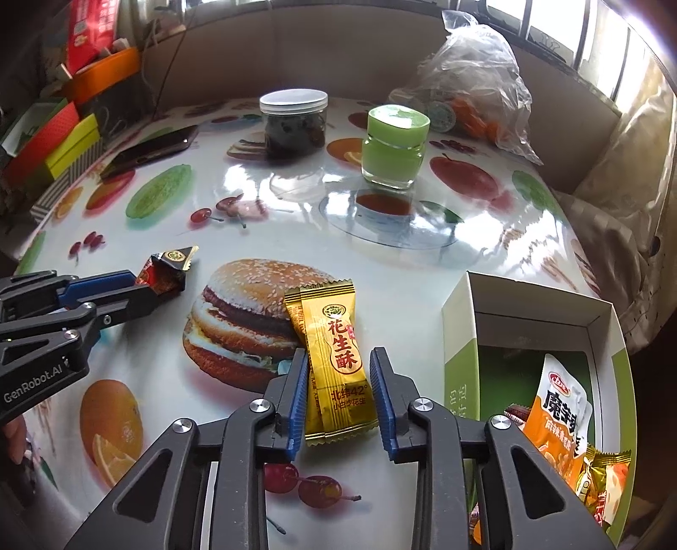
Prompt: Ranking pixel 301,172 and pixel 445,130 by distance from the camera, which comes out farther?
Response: Pixel 445,130

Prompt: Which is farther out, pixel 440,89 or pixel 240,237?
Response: Pixel 440,89

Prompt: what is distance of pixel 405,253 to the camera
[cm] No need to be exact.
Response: 17 centimetres

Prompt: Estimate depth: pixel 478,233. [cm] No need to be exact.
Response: 19 centimetres

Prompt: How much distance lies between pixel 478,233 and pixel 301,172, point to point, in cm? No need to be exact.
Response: 17 centimetres

